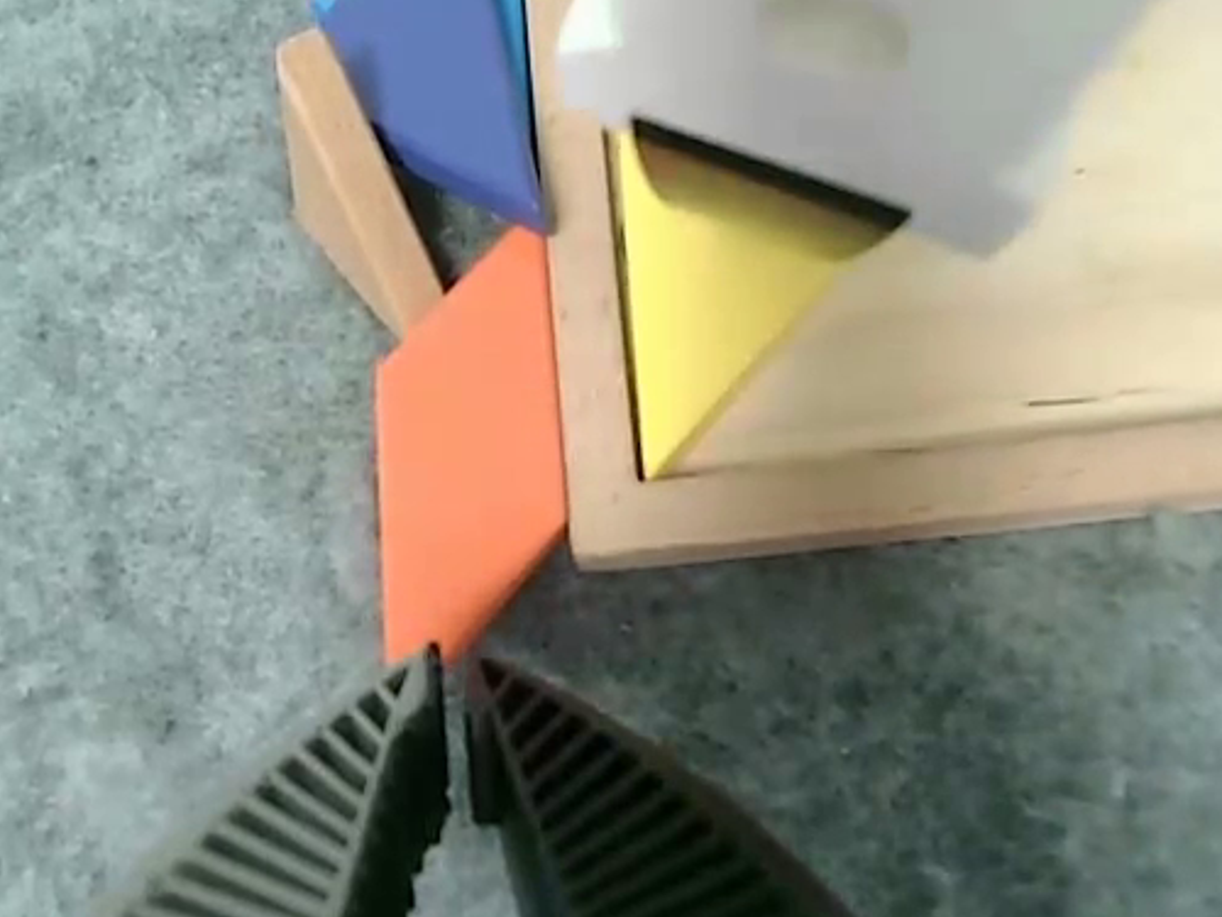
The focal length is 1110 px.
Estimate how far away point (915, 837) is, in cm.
13.0
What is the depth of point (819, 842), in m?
0.13
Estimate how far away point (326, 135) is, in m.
0.14
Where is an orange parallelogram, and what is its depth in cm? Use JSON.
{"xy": [475, 441], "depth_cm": 13.9}
